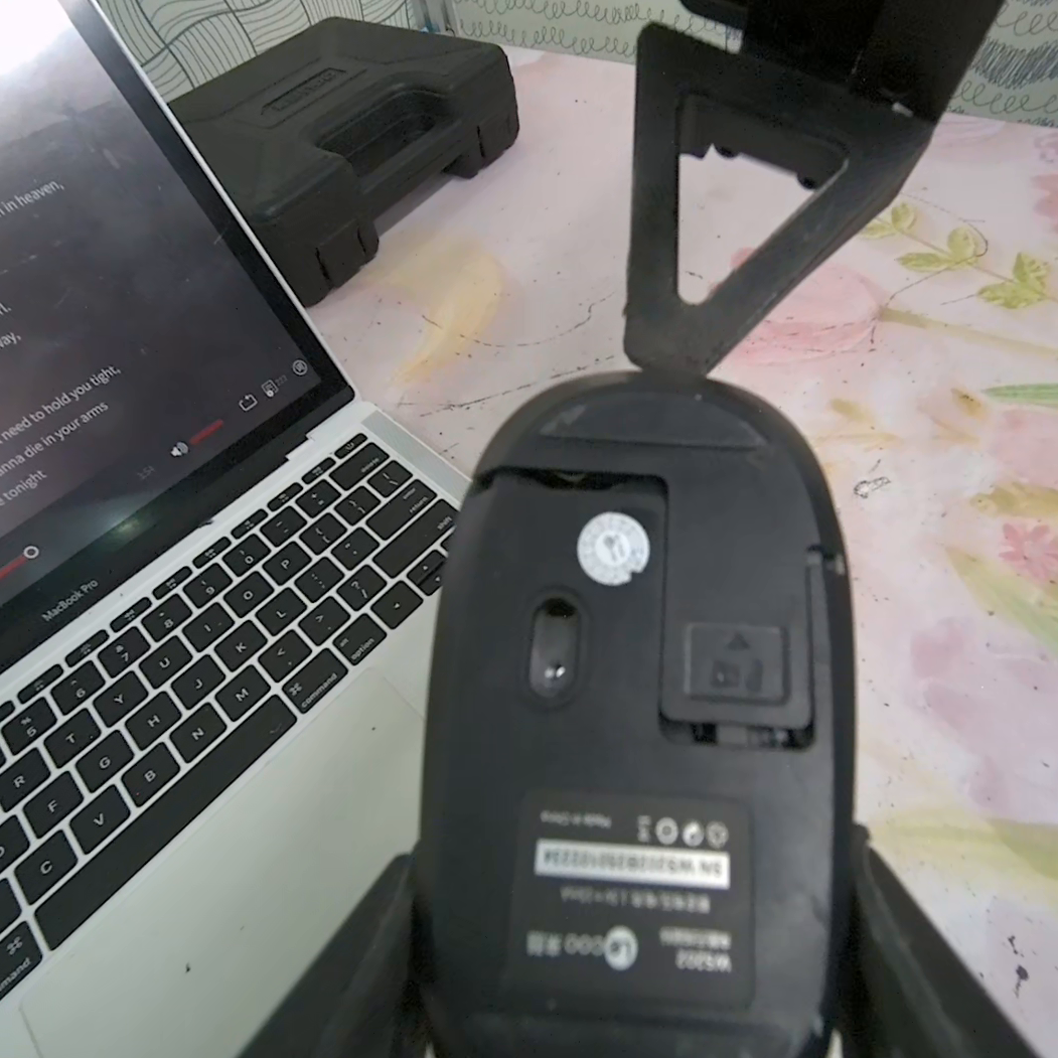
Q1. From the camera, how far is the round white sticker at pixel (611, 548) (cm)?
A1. 9.4 centimeters

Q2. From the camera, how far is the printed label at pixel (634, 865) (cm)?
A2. 8.0 centimeters

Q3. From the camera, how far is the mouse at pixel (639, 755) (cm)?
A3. 8.4 centimeters

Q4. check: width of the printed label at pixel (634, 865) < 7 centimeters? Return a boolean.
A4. true

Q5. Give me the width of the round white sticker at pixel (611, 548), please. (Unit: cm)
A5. 1.0 centimeters

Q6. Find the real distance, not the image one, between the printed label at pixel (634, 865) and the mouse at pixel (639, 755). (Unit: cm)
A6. 1.1 centimeters

